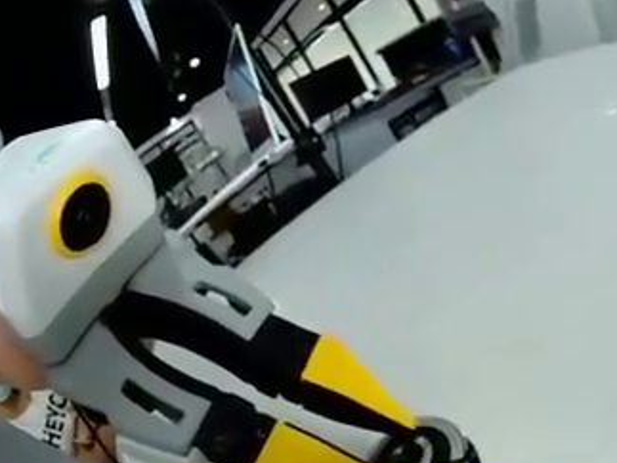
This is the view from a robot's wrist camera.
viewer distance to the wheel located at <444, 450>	0.119 m.
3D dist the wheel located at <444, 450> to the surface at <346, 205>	0.466 m.
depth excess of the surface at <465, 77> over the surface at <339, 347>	1.992 m.
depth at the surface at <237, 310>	0.160 m.
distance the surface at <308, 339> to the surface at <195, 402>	0.048 m.
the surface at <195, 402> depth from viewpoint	0.125 m.
